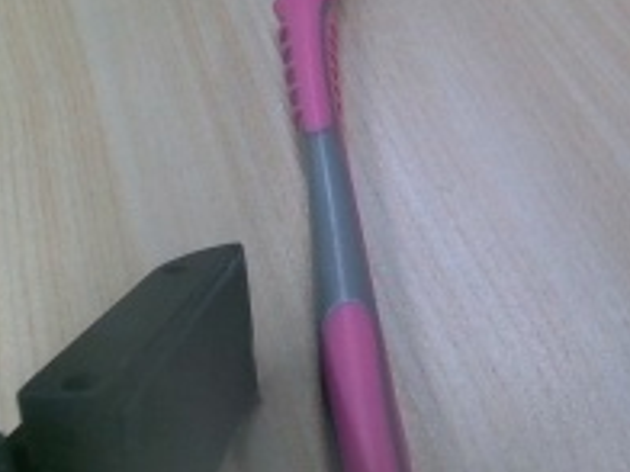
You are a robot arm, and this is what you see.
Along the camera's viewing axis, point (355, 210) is 11.6 cm out.
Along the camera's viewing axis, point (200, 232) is 12.4 cm out.
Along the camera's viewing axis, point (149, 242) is 12.5 cm out.
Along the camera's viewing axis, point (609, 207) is 11.2 cm out.
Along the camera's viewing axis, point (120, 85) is 14.4 cm out.
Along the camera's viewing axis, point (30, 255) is 12.7 cm out.
